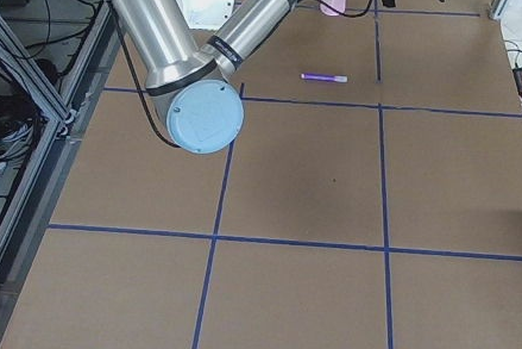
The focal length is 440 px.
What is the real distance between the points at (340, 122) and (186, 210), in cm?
46.6
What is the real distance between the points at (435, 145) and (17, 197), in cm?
172.8
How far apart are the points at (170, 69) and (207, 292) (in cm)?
54.9
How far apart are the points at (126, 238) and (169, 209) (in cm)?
11.4
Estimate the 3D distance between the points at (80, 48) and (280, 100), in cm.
157.4
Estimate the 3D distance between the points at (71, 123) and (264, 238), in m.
1.607
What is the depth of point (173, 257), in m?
0.998
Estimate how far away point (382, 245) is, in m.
1.010
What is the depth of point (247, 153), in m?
1.152
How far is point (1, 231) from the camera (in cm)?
177.6
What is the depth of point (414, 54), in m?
1.357
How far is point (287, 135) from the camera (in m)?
1.183
